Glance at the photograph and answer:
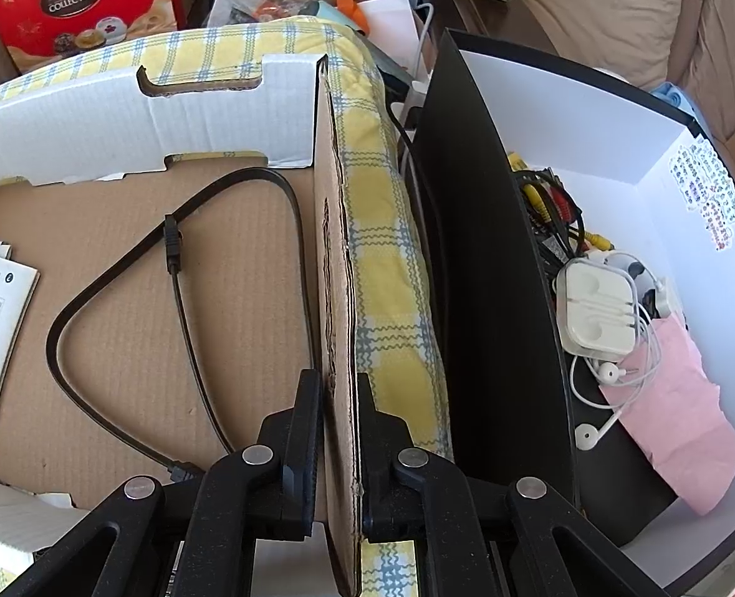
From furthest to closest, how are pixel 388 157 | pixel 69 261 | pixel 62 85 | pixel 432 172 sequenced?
pixel 432 172, pixel 388 157, pixel 69 261, pixel 62 85

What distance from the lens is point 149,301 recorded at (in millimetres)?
142

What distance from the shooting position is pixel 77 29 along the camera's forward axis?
36.9cm

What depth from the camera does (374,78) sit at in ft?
0.78

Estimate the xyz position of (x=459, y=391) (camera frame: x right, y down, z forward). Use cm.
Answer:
(4.8, 4.9, 19.4)

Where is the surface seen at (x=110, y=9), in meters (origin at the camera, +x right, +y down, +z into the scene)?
(-0.388, -0.450, 0.366)

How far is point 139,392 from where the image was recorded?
0.13m

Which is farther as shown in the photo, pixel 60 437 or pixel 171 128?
pixel 171 128

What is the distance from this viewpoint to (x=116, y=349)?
131mm

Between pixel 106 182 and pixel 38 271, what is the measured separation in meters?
0.06

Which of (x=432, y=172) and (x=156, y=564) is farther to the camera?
(x=432, y=172)

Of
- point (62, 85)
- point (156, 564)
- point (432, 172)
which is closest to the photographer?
point (156, 564)

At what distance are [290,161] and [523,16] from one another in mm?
422

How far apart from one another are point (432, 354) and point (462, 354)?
4.5 cm

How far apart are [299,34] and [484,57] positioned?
134 mm

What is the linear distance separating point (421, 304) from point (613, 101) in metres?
0.27

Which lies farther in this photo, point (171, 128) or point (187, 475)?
point (171, 128)

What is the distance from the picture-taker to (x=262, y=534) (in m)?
0.07

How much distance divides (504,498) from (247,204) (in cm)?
15.3

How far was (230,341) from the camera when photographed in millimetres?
142

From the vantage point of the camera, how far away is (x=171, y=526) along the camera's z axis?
62 millimetres

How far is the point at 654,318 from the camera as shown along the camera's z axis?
25.1cm

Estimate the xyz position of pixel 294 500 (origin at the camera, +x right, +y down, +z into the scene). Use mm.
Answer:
(-14, 42, 71)
